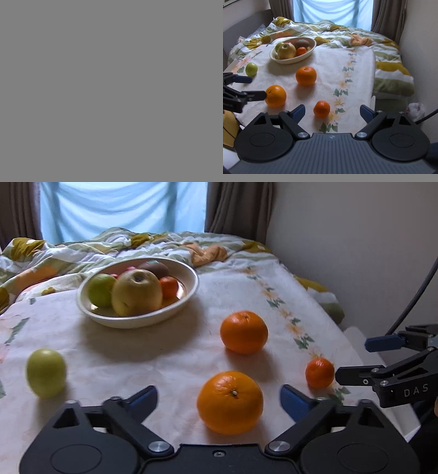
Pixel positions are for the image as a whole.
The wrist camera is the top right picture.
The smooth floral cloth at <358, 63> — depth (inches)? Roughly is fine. I'd say 13 in.
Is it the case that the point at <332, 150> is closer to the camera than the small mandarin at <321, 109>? Yes.
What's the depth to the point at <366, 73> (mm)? It's roughly 285 mm from the lens.
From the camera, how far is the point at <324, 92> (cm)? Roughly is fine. The depth is 25 cm.
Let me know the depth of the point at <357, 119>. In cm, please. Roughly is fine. Roughly 19 cm.
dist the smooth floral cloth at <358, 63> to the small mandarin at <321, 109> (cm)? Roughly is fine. About 22 cm.
